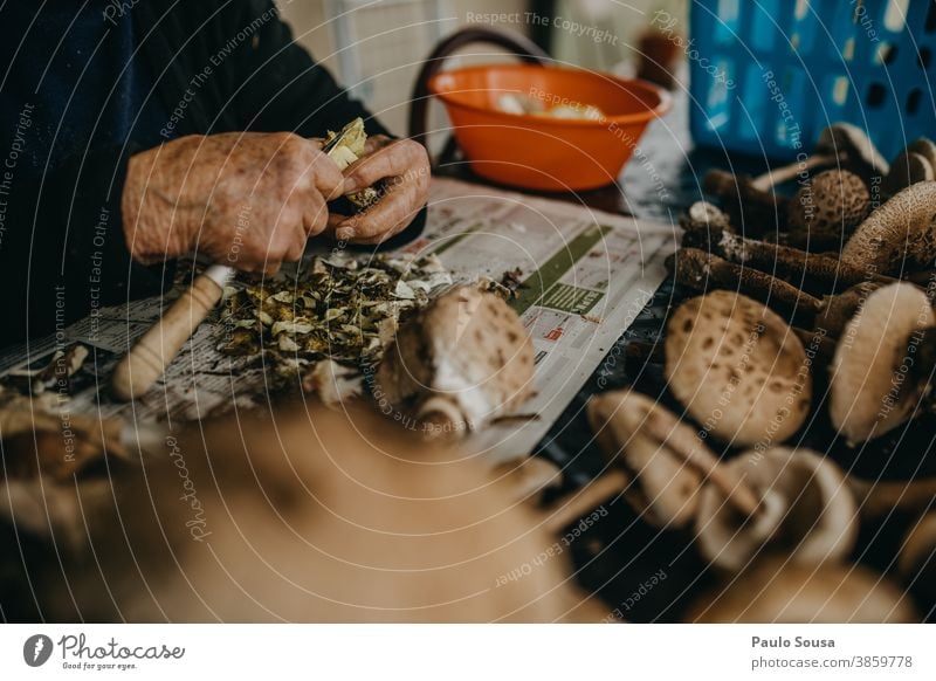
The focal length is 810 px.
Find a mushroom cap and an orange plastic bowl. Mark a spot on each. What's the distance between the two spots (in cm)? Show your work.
Mushroom cap: at (805, 597), depth: about 48.2 cm
Orange plastic bowl: at (545, 135), depth: about 81.1 cm
Gap in the image plane: about 38.0 cm
Depth gap = 81.1 - 48.2 = 32.9 cm
Straight-line distance = sqrt(gap in the image plane^2 + depth gap^2) = sqrt(38.0^2 + 32.9^2) = 50.3 cm
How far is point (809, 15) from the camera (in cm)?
94.0
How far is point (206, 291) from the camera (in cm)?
58.5
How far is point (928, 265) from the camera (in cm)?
63.6
